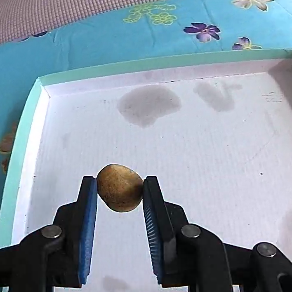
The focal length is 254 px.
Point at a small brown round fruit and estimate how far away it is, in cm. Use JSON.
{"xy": [120, 187], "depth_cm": 11.8}
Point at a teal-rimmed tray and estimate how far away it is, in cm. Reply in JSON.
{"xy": [19, 161], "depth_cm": 20.9}
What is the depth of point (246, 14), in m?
0.312
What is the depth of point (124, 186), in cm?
11.8
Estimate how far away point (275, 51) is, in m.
0.223
